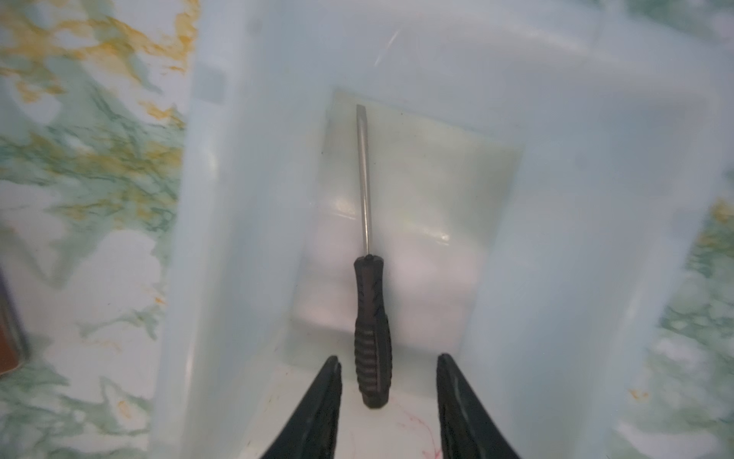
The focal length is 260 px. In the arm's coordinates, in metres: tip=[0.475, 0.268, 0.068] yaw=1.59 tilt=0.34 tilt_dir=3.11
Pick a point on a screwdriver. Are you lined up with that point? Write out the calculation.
Screwdriver: at (373, 348)
Where the gripper would land: (377, 319)
Offset right in the image ≈ -0.002 m
Offset up in the image ≈ -0.013 m
Image right, in the arm's axes = (cos(yaw), sin(yaw)) = (cos(1.59), sin(1.59)) = (-0.019, 1.000)
Image up, in the arm's axes = (-sin(yaw), cos(yaw)) = (-1.000, -0.019)
Move = offset right * image right + offset up * image up = -0.002 * (-0.019, 1.000) + (-0.013) * (-1.000, -0.019) = (0.013, -0.002) m
Goal = tip + move = (0.475, 0.268) + (0.013, -0.002) = (0.488, 0.266) m
Distance to move = sqrt(0.013^2 + (-0.002)^2) = 0.013 m
Lined up (within 0.02 m)? 0.013 < 0.02, so yes
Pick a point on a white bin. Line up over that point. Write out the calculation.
White bin: at (503, 241)
Where the gripper would land: (377, 319)
Offset right in the image ≈ 0.068 m
Offset up in the image ≈ 0.035 m
Image right, in the arm's axes = (cos(yaw), sin(yaw)) = (cos(1.59), sin(1.59)) = (-0.019, 1.000)
Image up, in the arm's axes = (-sin(yaw), cos(yaw)) = (-1.000, -0.019)
Move = offset right * image right + offset up * image up = 0.068 * (-0.019, 1.000) + 0.035 * (-1.000, -0.019) = (-0.036, 0.067) m
Goal = tip + move = (0.475, 0.268) + (-0.036, 0.067) = (0.439, 0.335) m
Distance to move = sqrt((-0.036)^2 + 0.067^2) = 0.076 m
Lined up before moving (within 0.02 m)? 0.076 >= 0.02, so no
